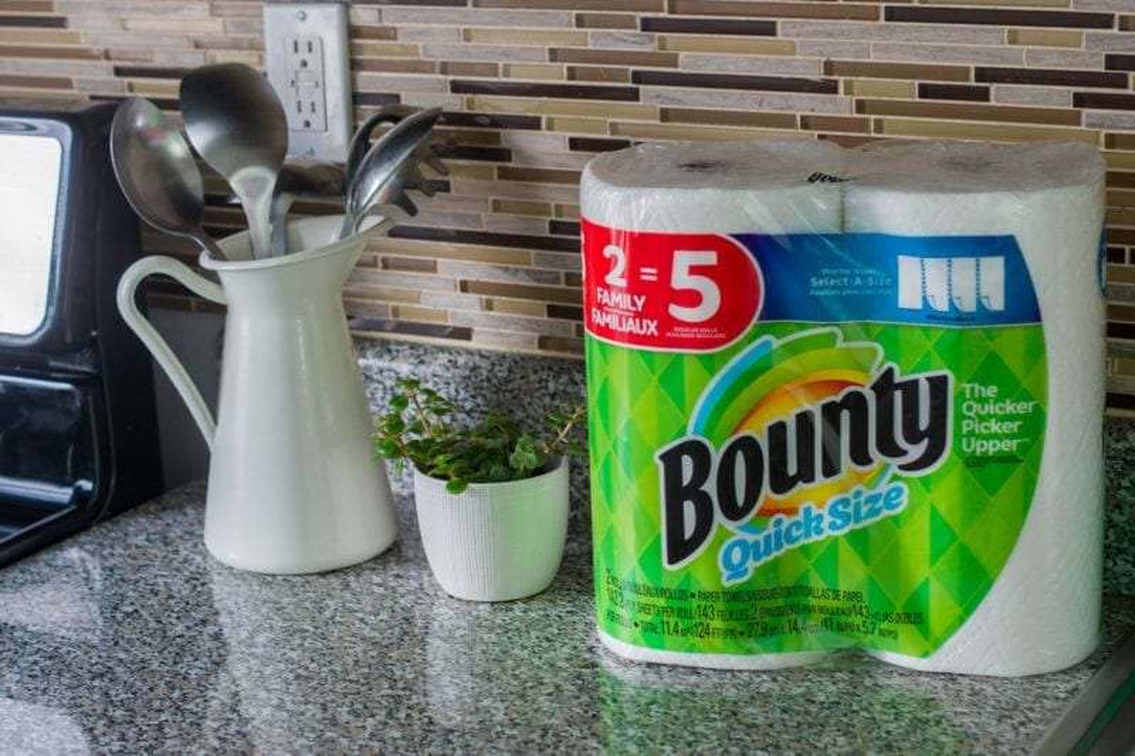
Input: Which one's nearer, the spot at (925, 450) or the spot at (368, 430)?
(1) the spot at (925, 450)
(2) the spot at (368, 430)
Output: 1
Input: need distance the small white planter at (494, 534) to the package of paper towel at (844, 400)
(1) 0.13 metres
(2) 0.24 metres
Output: 2
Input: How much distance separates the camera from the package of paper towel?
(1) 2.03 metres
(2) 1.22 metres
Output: 2
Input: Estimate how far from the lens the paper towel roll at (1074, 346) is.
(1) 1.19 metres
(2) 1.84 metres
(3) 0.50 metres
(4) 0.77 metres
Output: 1
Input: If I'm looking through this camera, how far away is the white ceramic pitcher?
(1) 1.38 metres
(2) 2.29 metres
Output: 1
